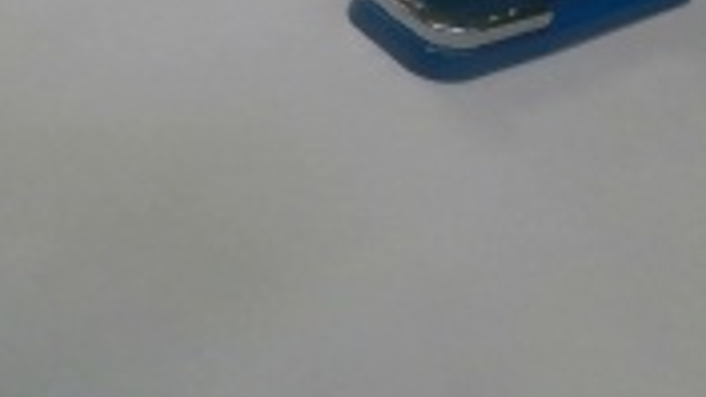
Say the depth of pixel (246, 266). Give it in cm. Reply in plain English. The distance from the camera to pixel (246, 266) is 21.5cm.
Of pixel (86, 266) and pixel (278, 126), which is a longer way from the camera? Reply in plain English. Comparing pixel (278, 126) and pixel (86, 266), the more distant object is pixel (278, 126).
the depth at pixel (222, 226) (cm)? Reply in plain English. Looking through the camera, pixel (222, 226) is about 22.4cm away.
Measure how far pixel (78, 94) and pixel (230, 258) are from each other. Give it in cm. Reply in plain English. The estimated distance from pixel (230, 258) to pixel (78, 94) is 8.1cm.
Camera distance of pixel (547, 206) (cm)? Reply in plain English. The camera is separated from pixel (547, 206) by 24.7cm.
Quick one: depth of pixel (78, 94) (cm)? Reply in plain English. Looking through the camera, pixel (78, 94) is about 25.6cm away.
